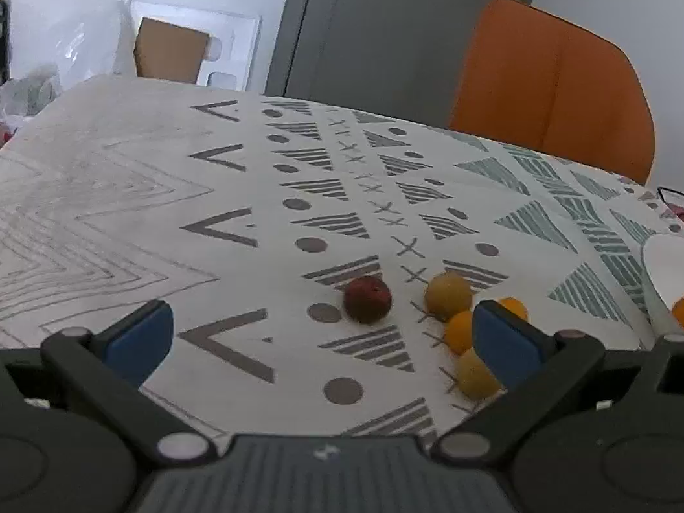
- The small dark red fruit at [367, 297] doesn't move. Which way, right or left, does the white plate at [677, 265] need to travel in the image to reach it?
- Left
- Is the small dark red fruit at [367, 297] less than 1 centimetre wide from edge to edge? (yes/no)
- No
